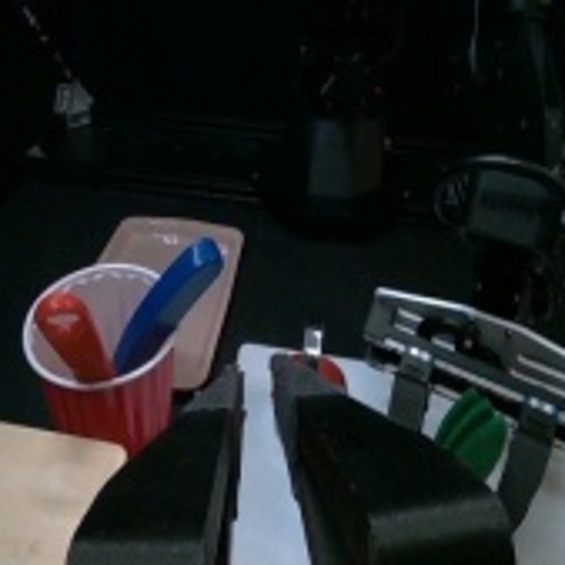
Question: Between the red pen near (71, 335) and pixel (262, 463), how far is it? (Unit: centimeters) Roughly is fine.
Answer: 18

Question: Let me know the depth of the red pen near (71, 335). (Unit: centimeters) Roughly is fine.
Answer: 23

Question: Can you tell how far pixel (65, 302) is from the camera? (Unit: centimeters) Roughly is fine.
Answer: 22

Question: Distance of pixel (11, 269) from the lens? (Unit: centimeters) Roughly is fine.
Answer: 50

